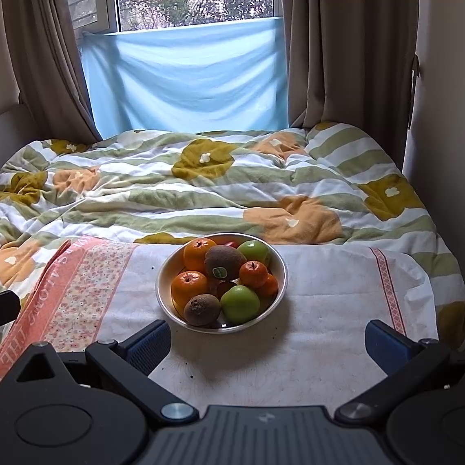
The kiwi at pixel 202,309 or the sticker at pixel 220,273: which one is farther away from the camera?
The sticker.
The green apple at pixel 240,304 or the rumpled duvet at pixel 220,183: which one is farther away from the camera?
The rumpled duvet.
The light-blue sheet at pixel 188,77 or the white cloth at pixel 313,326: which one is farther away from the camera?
The light-blue sheet.
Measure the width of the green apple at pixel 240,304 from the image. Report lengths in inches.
Around 2.0 inches.
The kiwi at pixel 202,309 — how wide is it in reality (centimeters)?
Around 5.0 centimeters.
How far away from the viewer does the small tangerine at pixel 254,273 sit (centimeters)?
Around 41.2 centimeters.
